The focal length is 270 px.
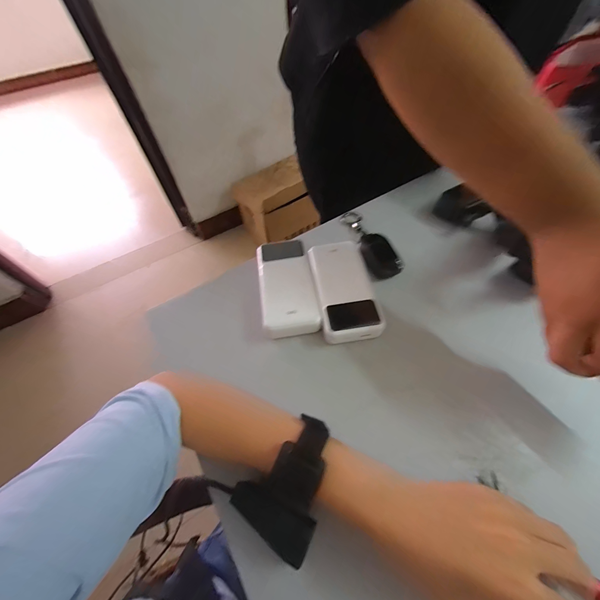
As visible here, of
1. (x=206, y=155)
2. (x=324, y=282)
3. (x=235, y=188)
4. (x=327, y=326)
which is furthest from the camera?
(x=235, y=188)

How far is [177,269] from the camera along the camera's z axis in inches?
62.25

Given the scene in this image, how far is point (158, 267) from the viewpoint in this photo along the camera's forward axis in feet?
4.988

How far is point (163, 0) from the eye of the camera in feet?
3.033

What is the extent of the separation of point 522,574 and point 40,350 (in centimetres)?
191.6

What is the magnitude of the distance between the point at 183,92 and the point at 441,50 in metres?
1.139

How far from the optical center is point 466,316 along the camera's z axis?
1.116 feet

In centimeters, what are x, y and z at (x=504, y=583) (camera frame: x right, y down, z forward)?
(11.8, 16.4, 15.6)

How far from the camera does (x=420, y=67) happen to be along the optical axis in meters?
0.224

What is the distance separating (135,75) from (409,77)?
108.1 cm

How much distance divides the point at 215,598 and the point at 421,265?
0.505 m

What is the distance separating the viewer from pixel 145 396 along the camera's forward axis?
0.228m

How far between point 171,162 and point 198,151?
0.124 meters

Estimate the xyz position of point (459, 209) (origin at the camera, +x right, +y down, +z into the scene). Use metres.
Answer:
(0.245, -0.139, 0.416)

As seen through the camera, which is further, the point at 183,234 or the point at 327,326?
the point at 183,234

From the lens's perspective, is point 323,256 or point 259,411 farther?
point 323,256

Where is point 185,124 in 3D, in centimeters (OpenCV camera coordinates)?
(-46.1, -71.0, 109.5)

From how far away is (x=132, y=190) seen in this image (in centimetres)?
214.4

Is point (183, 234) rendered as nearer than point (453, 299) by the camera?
No

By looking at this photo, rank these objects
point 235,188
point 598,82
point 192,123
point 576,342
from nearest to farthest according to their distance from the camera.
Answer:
point 576,342 → point 598,82 → point 192,123 → point 235,188

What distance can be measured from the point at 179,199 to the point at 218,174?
0.228 m

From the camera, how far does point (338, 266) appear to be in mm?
359

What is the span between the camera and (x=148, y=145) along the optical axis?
46.13 inches
